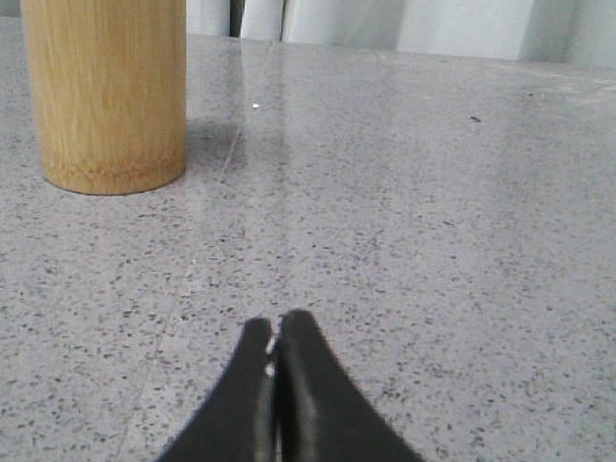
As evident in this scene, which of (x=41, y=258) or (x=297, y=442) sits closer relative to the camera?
(x=297, y=442)

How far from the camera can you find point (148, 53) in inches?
12.19

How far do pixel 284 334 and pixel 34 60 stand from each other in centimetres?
26.3

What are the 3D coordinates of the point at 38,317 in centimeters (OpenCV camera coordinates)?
(-10.1, 3.2, 25.1)

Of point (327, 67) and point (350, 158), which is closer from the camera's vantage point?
point (350, 158)

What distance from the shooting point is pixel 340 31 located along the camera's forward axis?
666 millimetres

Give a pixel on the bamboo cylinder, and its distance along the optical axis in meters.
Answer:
(102, 50), 0.299 meters

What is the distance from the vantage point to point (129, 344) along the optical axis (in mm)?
243

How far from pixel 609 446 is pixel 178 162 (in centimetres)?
23.8

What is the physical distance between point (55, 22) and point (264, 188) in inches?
5.31

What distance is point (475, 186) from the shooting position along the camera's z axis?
391 millimetres

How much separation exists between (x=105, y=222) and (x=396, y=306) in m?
0.141

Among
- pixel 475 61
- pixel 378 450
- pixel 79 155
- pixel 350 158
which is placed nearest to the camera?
pixel 378 450

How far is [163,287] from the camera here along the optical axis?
0.901 ft

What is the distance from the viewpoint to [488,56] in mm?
669

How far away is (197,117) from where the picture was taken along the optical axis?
45.0 centimetres

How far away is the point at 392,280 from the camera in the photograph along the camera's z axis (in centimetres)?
29.5

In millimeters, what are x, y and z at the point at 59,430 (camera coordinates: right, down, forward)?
(-76, 60, 206)
